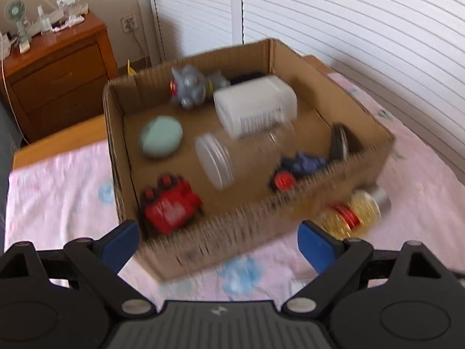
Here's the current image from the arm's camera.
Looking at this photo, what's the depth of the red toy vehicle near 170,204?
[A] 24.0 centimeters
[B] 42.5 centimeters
[A] 24.0 centimeters
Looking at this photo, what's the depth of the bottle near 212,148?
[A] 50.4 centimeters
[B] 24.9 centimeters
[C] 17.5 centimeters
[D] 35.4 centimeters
[B] 24.9 centimeters
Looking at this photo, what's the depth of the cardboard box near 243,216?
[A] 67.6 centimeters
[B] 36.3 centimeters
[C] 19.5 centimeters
[C] 19.5 centimeters
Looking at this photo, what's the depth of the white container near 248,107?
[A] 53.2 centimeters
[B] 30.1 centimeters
[B] 30.1 centimeters
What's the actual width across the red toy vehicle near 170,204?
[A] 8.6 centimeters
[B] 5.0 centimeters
[B] 5.0 centimeters
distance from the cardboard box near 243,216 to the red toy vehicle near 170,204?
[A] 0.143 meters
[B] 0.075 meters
[B] 0.075 meters
